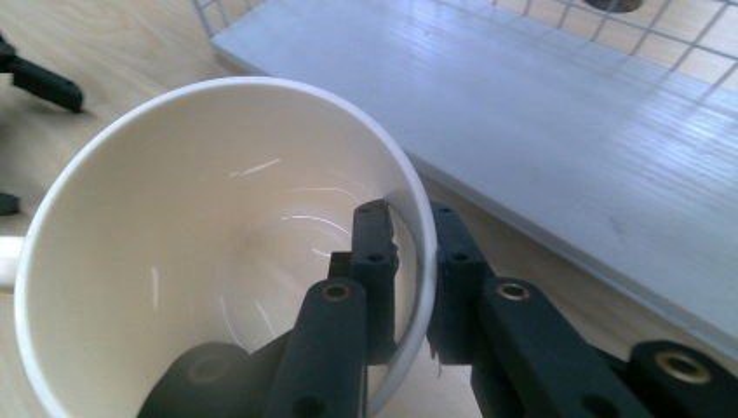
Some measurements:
Operator: I'd like to know which is nearer the camera: the mug @ (209, 242) or the point at (98, 159).
Robot: point at (98, 159)
Operator: Work out how far the point at (622, 54) is from the camera's viewpoint. Answer in cm.
Robot: 25.3
Operator: depth check: the point at (220, 126) beyond the point at (448, 269)? True or false?
Robot: true
Operator: Is the point at (724, 223) further back in the scene than the point at (157, 110)? True or false?
Robot: true
Operator: Is the point at (564, 46) more distant from the camera than 20 centimetres? True or false?
Robot: true
Operator: Estimate the real-world distance between the point at (157, 110) and the mug @ (209, 242). Answer in cm.
Robot: 7.4
Operator: The point at (724, 223) from the point at (622, 54), distance (cm)?
Robot: 13.0
Operator: how far the point at (564, 46) from the point at (220, 126)
Answer in cm.
Robot: 24.2
